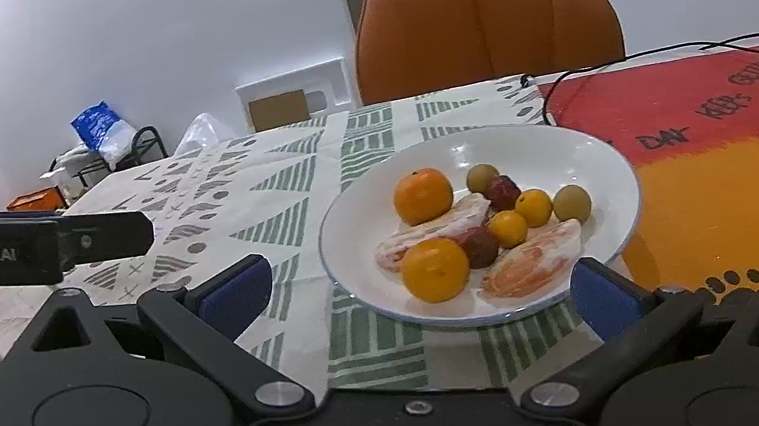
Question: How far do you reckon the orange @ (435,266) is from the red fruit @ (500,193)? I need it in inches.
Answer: 3.5

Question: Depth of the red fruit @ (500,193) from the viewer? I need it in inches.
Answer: 12.6

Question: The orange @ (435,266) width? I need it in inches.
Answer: 1.5

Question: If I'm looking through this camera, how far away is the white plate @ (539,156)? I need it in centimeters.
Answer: 35.0

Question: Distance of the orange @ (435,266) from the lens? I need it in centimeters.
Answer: 25.5

